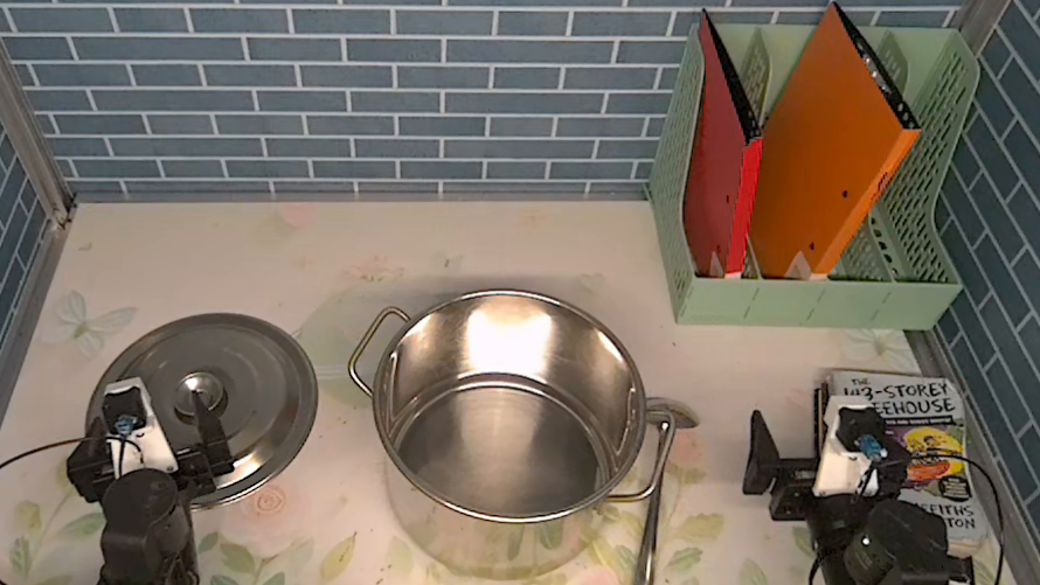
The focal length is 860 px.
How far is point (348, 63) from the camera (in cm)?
108.9
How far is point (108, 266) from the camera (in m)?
1.159
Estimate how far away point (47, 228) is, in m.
1.248
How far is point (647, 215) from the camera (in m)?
1.228
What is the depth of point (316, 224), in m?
1.222
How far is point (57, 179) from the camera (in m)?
1.221
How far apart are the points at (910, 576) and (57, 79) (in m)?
1.072
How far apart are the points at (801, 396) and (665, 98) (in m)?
0.414
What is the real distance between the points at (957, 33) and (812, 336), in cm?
40.7
